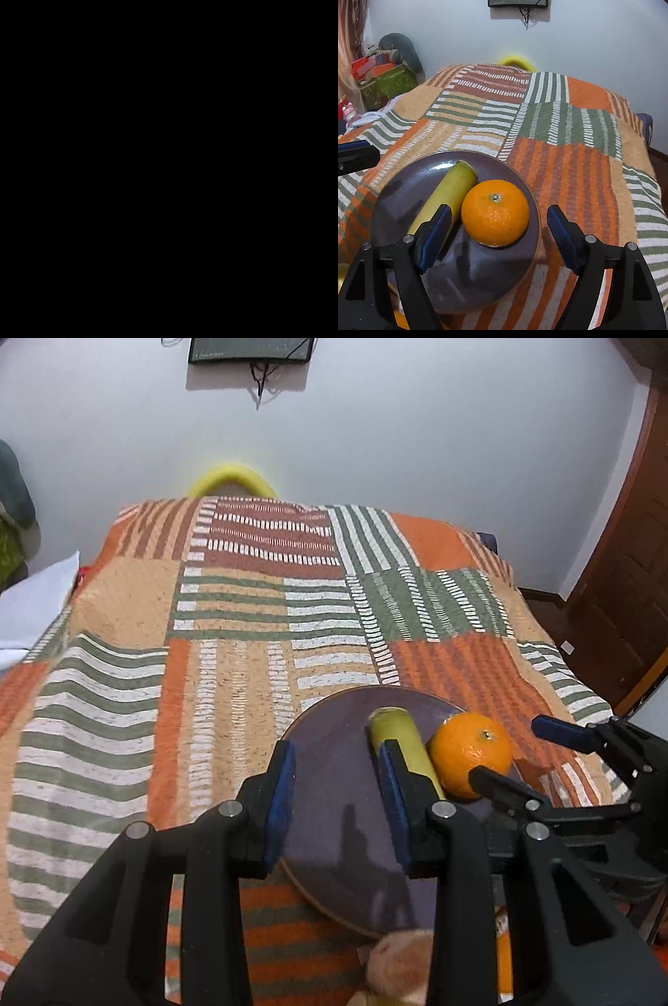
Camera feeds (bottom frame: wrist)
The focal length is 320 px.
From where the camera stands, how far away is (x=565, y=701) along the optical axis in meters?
0.305

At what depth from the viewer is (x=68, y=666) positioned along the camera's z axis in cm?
19.0

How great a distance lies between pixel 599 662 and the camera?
1.476m

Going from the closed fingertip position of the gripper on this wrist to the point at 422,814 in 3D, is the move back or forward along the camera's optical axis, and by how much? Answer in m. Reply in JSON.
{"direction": "back", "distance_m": 0.057}

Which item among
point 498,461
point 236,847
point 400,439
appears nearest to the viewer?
point 236,847

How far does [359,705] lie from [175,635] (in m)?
0.185

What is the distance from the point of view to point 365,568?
40.2 centimetres

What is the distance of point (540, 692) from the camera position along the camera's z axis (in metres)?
0.310

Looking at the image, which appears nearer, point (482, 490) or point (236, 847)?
point (236, 847)

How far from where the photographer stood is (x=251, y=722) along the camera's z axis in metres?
0.236

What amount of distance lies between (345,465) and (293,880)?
1.250 meters

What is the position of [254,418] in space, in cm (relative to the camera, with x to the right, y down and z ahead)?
(-27.6, -86.9, 80.2)

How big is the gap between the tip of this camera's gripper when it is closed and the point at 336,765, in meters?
0.082

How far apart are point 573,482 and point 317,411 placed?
1.430 meters

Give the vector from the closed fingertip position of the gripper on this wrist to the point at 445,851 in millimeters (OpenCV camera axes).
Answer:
(23, 7, -70)

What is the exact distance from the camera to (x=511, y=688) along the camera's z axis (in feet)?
1.010

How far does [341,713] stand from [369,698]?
2.9 centimetres

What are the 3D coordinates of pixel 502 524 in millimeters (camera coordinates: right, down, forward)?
(857, -752, 1331)

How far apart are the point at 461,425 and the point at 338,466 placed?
0.553 m

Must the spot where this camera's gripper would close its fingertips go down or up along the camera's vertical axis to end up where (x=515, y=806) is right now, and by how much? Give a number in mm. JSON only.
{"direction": "down", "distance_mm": 35}

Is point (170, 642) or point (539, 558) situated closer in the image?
point (170, 642)

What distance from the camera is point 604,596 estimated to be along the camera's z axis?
4.591 feet

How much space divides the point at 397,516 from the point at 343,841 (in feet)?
1.589

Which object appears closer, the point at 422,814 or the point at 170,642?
the point at 422,814

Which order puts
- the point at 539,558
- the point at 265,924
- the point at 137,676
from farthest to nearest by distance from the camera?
1. the point at 539,558
2. the point at 137,676
3. the point at 265,924

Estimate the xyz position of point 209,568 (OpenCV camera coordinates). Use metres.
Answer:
(-0.141, -0.117, 0.325)

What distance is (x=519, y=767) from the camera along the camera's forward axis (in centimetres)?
23.4
